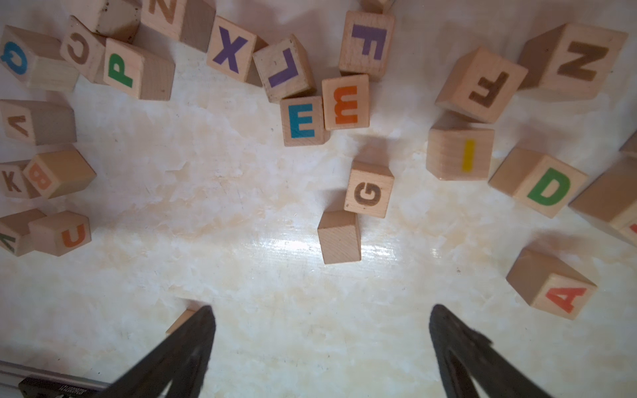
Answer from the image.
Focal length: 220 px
Q: What is the forward (approach-axis) distance from the jaw tips to the orange letter seen at (343, 105) in centimetres? Just the number.
A: 8.9
Q: Find the gripper displacement, left-right and up-down in the camera view, that aligns it with the orange letter seen at (343, 105). [centimetres]
A: right 1.5 and up 7.1
